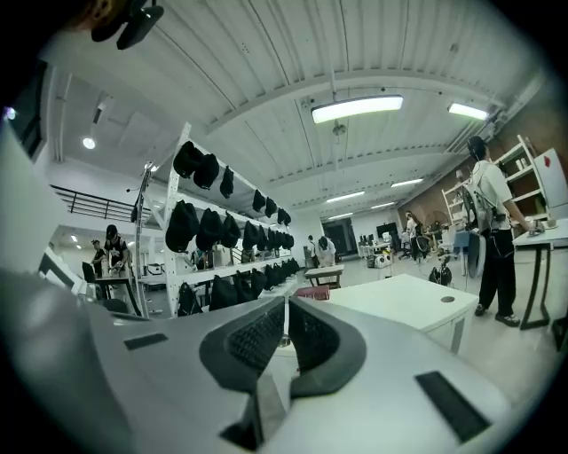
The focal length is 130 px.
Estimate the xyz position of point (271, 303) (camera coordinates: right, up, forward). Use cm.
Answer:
(-1.2, -5.7, 9.5)

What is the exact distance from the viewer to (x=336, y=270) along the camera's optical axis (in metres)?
2.120

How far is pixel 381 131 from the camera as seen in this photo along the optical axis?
1.876 meters

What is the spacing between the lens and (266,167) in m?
2.689

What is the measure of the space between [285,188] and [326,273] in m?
2.569

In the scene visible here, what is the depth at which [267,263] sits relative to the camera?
1369 mm

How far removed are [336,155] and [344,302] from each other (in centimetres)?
268.4

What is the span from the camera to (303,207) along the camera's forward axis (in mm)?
4848

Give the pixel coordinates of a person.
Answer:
[490,230]

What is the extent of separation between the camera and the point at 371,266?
4.248 metres

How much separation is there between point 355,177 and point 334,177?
746mm

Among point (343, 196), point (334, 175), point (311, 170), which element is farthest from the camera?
point (343, 196)

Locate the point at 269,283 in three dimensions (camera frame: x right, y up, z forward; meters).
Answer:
(-0.173, -0.517, 1.237)

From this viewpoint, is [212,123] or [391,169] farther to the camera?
[391,169]

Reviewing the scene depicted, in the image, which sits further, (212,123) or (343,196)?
(343,196)

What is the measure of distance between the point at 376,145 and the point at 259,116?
7.977 ft

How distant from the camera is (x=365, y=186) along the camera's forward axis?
4.243 m

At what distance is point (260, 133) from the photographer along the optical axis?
1.810 metres
